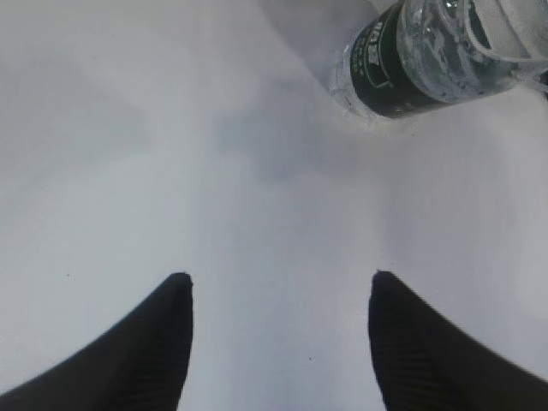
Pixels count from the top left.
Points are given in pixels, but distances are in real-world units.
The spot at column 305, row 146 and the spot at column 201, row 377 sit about 0.157 meters from each other.
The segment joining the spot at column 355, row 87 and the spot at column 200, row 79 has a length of 0.093 meters.
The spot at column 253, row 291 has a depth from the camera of 0.267 meters.
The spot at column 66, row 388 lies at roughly 0.067 meters from the camera.
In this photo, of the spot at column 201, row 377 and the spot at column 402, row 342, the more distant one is the spot at column 201, row 377.
